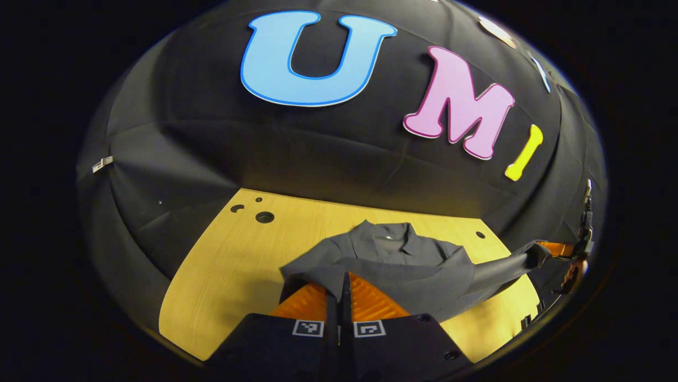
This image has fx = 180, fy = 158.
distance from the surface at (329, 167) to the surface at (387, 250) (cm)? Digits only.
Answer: 29.5
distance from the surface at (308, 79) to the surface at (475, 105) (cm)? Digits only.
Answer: 42.0
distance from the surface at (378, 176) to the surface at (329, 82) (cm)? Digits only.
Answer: 31.1
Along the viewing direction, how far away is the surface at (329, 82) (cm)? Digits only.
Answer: 30.3
